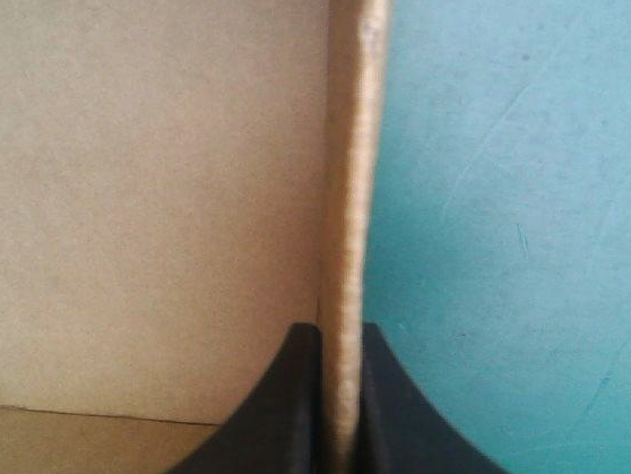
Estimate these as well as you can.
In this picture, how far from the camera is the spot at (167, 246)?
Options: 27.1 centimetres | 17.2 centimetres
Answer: 17.2 centimetres
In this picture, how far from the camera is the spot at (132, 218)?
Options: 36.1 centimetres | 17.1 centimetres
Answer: 17.1 centimetres
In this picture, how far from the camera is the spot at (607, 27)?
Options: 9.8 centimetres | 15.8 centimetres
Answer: 15.8 centimetres
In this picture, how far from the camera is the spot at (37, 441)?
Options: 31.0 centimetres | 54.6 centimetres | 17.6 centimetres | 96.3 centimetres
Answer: 17.6 centimetres
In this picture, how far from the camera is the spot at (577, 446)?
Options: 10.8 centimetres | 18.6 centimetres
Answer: 18.6 centimetres
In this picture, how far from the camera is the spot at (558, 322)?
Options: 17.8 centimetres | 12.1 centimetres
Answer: 17.8 centimetres
